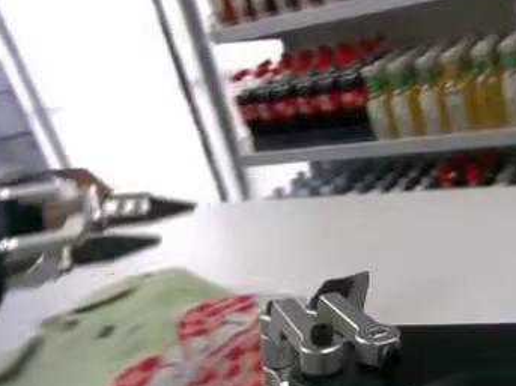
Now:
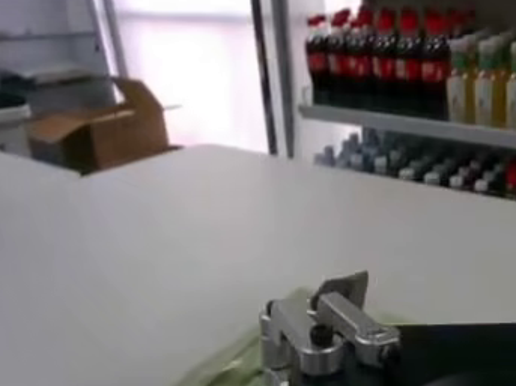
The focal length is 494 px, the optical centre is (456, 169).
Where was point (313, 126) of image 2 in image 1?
[260, 172]
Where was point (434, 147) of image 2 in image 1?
[374, 166]
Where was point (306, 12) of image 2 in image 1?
[230, 70]
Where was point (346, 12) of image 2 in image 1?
[267, 62]
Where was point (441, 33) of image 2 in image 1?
[356, 63]
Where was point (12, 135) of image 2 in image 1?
out of view
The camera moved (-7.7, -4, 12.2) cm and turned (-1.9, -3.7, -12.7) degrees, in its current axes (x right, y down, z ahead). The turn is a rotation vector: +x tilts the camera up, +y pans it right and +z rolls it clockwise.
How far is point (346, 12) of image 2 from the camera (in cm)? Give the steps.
Same point in image 1: (267, 62)
Lens distortion: small
Without the rotation = (267, 62) rotated by (1.9, 3.7, 12.7) degrees = (330, 12)
Disparity in x = 330 - 346 = -16 px
Pixels from centre = 330 - 456 = -126 px
Depth = (focal length · move right - pixels from centre · move ahead) / disparity = (494 · (-7.7) - (-126) · 12.2) / (-16) = (-3803.8 - (-1537.2)) / (-16) = -2266.6 / (-16) = 141.7 cm
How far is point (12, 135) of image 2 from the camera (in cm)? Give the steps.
Same point in image 1: out of view, so can't triangulate
Estimated depth ≈ 107.9 cm
